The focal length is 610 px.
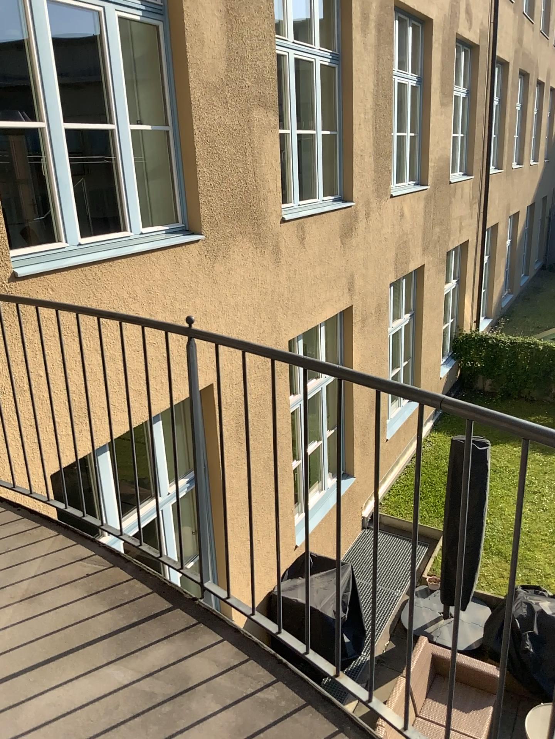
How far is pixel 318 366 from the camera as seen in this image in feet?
5.27

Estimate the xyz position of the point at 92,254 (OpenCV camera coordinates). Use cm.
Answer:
(-126, -77, 416)

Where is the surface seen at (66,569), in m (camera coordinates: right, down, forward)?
(-0.85, 0.81, 2.46)

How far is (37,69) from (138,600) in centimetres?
320

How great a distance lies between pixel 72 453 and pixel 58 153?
6.34ft

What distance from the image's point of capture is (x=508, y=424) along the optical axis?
1224 millimetres

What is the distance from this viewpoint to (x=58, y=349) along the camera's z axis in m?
3.81

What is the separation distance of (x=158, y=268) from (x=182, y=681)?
10.7 ft

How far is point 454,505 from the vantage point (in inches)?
53.7

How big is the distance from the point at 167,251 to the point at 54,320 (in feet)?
3.89

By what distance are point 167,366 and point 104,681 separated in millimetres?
1896

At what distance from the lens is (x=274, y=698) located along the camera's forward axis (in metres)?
1.82

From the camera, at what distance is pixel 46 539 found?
266 centimetres

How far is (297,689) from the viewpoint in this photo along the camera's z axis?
1.85 meters

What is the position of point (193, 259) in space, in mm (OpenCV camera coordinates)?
(-651, -824, 4707)

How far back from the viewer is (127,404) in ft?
13.4

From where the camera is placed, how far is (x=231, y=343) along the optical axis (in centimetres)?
175
